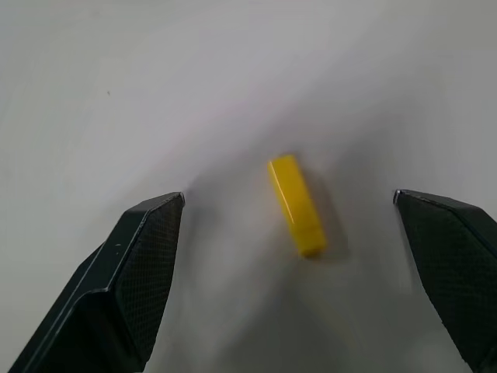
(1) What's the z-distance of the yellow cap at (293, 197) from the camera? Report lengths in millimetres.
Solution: Roughly 104 millimetres
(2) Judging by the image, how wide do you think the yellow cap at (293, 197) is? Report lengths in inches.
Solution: Roughly 0.4 inches
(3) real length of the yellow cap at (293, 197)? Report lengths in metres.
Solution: Roughly 0.035 metres
